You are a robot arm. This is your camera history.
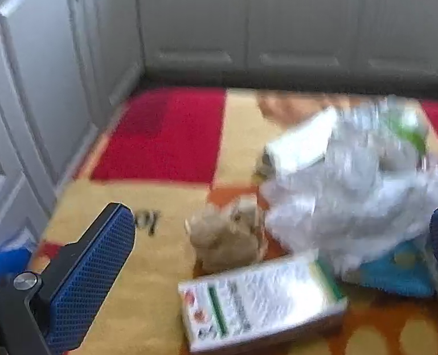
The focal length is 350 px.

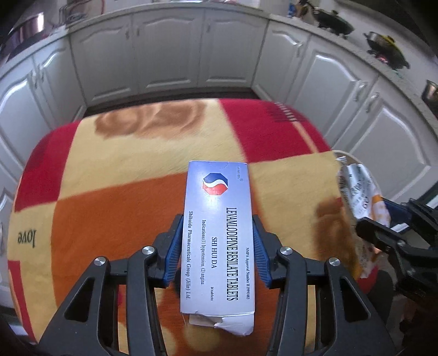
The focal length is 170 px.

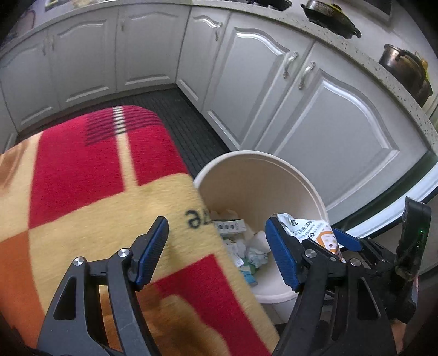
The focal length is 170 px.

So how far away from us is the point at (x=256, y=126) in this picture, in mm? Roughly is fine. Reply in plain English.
It's 662 millimetres away.
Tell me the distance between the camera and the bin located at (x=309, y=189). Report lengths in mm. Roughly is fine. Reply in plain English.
The camera is 307 millimetres from the bin located at (x=309, y=189).
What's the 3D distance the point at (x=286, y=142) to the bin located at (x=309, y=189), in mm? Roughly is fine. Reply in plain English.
Straight line: 305 millimetres.
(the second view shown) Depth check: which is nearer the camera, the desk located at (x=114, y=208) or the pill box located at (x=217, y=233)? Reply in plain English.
The pill box is nearer the lens.
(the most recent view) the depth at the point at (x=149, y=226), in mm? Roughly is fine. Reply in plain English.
I'd estimate 128 millimetres.
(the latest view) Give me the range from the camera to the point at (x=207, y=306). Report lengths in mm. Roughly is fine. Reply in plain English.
Estimated at 104 millimetres.
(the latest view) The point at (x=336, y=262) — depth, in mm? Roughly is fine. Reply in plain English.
Its depth is about 66 millimetres.
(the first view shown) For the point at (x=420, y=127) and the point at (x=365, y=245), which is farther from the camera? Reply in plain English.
It would be the point at (x=420, y=127).
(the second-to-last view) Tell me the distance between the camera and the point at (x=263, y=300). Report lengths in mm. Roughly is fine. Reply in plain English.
It's roughly 122 millimetres from the lens.
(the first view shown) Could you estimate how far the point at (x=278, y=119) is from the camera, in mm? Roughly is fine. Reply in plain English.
Somewhere near 405 millimetres.
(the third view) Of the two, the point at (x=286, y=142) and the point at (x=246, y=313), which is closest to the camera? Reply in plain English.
The point at (x=246, y=313) is closer.
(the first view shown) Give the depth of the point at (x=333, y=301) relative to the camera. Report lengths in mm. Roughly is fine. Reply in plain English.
Depth: 210 millimetres.
